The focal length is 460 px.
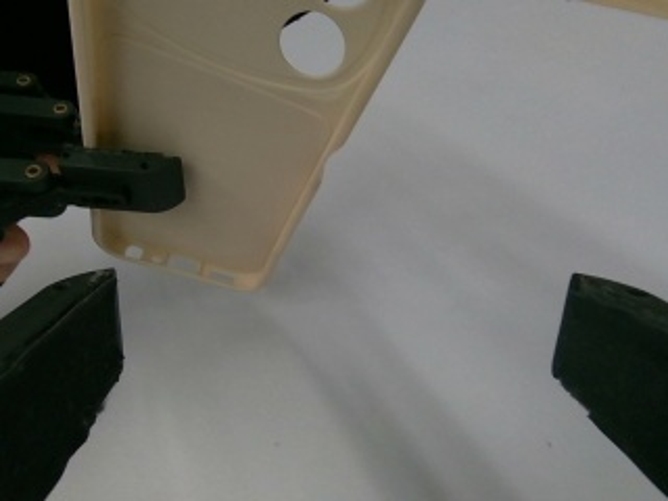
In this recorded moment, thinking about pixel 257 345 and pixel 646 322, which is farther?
pixel 257 345

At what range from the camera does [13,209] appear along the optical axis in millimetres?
141

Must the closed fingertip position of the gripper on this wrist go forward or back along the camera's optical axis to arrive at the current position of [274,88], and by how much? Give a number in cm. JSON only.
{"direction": "forward", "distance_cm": 2.8}

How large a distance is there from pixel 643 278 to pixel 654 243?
0.062 ft

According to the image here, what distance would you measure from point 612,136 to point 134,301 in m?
0.28

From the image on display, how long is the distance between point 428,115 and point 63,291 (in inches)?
10.36

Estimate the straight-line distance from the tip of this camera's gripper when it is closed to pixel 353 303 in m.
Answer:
0.12

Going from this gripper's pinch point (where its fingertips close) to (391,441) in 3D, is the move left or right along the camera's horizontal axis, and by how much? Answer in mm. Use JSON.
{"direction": "right", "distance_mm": 24}

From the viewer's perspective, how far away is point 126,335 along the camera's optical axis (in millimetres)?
258

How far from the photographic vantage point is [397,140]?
29.0cm

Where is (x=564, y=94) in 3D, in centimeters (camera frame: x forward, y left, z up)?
(27.2, -13.1, 8.9)

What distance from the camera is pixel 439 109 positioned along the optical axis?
29.6 centimetres

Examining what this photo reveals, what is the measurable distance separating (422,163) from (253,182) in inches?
5.30

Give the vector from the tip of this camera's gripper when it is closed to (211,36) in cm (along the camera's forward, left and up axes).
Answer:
(1.7, 3.4, 6.9)

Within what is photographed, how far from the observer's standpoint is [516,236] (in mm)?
225

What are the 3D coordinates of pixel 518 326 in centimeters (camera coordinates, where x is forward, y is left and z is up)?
(19.8, -7.7, -3.2)

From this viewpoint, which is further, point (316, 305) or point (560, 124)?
point (560, 124)

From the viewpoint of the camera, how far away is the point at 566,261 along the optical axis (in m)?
0.21

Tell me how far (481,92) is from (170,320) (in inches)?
9.31

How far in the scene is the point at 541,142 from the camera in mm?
255

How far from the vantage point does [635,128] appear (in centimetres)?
24.4

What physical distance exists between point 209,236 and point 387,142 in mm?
146

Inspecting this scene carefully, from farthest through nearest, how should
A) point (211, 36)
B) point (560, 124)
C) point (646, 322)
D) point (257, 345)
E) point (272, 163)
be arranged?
point (560, 124)
point (257, 345)
point (272, 163)
point (211, 36)
point (646, 322)

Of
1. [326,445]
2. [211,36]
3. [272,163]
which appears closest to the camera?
[211,36]

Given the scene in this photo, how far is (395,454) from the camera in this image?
18.1cm

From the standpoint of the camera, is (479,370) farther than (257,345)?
No

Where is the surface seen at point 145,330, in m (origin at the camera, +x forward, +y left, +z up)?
(0.256, 0.111, -0.047)
